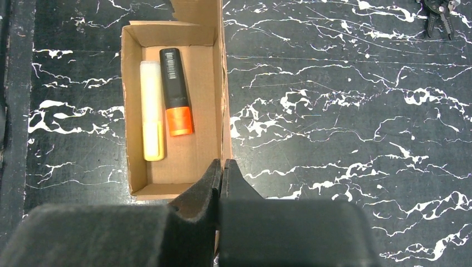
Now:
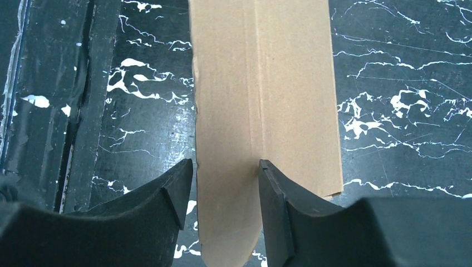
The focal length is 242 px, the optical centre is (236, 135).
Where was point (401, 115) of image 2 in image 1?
[290, 112]
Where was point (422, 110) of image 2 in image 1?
[305, 105]
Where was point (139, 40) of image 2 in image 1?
[55, 83]
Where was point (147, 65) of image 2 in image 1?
[65, 104]
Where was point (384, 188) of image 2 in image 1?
[289, 173]
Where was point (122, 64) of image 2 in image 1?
[41, 106]
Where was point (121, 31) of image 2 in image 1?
[35, 78]
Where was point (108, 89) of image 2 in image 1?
[30, 130]
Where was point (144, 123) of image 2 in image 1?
[69, 156]
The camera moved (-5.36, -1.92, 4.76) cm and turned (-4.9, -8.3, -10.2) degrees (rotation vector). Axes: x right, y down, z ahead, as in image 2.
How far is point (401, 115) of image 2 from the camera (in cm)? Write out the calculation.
Same point in image 1: (290, 112)
Lens distortion: small
With the camera's turn undone = (290, 112) rotated by (4.9, 8.3, 10.2) degrees = (334, 103)
Disparity in x = 334 − 401 = -67 px
Pixels from centre = 334 − 236 = 98 px
Depth = (focal length × move right − pixels from centre × move ahead) / disparity = (242 × (-5.36) − 98 × 4.76) / (-67) = (-1297.12 − 466.48) / (-67) = -1763.6 / (-67) = 26.3 cm
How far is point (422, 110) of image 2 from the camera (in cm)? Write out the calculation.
Same point in image 1: (305, 105)
Lens distortion: small
With the camera's turn undone = (305, 105) rotated by (4.9, 8.3, 10.2) degrees = (352, 98)
Disparity in x = 352 − 422 = -70 px
Pixels from centre = 352 − 236 = 116 px
Depth = (focal length × move right − pixels from centre × move ahead) / disparity = (242 × (-5.36) − 116 × 4.76) / (-70) = (-1297.12 − 552.16) / (-70) = -1849.28 / (-70) = 26.4 cm
